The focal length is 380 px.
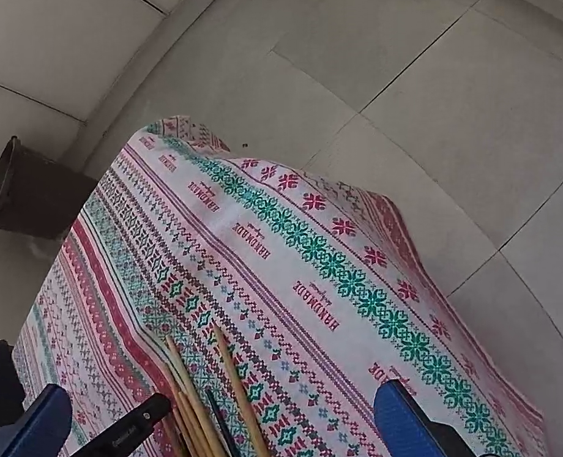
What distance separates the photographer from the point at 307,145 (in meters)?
0.62

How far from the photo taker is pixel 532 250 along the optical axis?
37.6 cm

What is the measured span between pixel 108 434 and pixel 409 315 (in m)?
0.18

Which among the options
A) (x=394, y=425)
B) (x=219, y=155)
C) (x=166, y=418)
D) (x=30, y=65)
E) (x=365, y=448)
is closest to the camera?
(x=394, y=425)

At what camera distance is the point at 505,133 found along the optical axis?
43.3cm

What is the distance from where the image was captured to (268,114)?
692 millimetres

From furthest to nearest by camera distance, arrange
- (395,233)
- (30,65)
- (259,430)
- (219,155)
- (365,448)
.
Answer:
(30,65), (219,155), (395,233), (259,430), (365,448)

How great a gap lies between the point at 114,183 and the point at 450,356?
0.38 metres

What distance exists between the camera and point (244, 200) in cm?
28.7

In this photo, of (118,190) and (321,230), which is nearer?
(321,230)

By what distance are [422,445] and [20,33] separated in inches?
43.58

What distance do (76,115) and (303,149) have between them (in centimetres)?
76.2

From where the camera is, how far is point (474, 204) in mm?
435

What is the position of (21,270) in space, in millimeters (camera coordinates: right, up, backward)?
(-751, -102, -906)

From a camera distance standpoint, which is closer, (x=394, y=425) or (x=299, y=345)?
(x=394, y=425)

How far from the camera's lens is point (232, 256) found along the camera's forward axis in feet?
0.90

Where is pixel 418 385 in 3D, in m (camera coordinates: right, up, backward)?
(0.073, -0.077, -0.172)

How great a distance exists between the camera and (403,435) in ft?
0.30

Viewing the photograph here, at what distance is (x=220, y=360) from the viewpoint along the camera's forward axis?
0.814 ft

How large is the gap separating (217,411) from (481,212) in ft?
1.26

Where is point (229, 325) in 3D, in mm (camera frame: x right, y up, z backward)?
(-35, -67, -254)

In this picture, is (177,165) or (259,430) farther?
(177,165)

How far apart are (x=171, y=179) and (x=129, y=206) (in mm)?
67
